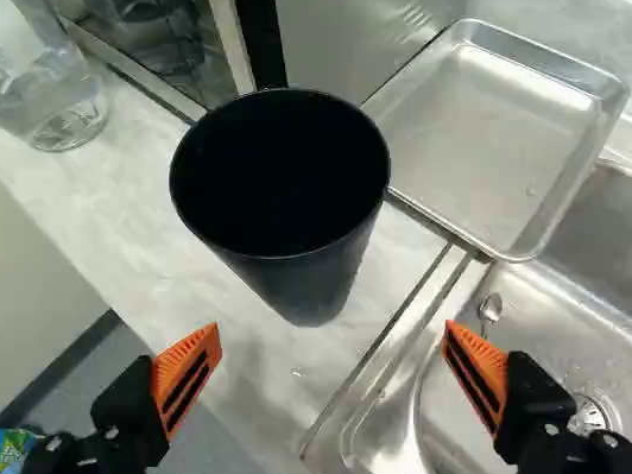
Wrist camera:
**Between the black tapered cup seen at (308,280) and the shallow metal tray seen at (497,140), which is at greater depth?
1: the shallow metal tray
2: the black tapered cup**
1: the shallow metal tray

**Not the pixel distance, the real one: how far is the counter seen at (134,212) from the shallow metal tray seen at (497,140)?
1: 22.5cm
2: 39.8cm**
2: 39.8cm

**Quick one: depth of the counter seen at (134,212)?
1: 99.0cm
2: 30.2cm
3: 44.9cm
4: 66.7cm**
2: 30.2cm

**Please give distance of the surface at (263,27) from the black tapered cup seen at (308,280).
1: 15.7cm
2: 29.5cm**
1: 15.7cm

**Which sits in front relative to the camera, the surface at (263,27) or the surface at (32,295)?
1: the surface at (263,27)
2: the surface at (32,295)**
1: the surface at (263,27)

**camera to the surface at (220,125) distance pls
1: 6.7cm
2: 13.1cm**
2: 13.1cm

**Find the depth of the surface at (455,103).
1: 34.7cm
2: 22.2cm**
1: 34.7cm

